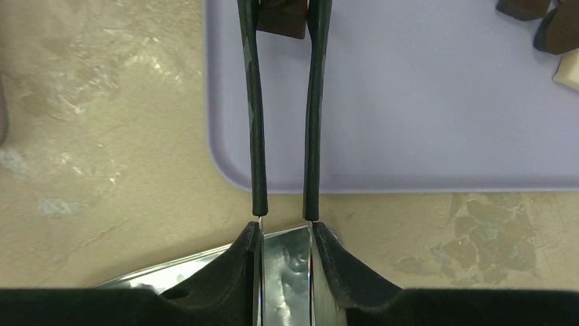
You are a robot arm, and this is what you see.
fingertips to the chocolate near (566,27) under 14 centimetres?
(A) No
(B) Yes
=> A
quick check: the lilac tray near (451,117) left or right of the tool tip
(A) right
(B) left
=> A
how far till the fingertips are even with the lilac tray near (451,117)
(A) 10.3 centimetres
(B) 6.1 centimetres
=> A
